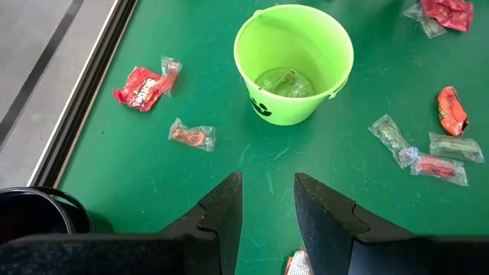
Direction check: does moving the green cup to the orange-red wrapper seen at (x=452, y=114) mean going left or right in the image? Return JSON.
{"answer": "right"}
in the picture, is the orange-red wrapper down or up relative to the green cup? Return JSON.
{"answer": "down"}
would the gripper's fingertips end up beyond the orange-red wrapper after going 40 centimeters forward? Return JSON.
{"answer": true}
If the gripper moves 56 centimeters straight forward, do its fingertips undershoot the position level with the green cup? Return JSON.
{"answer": false}
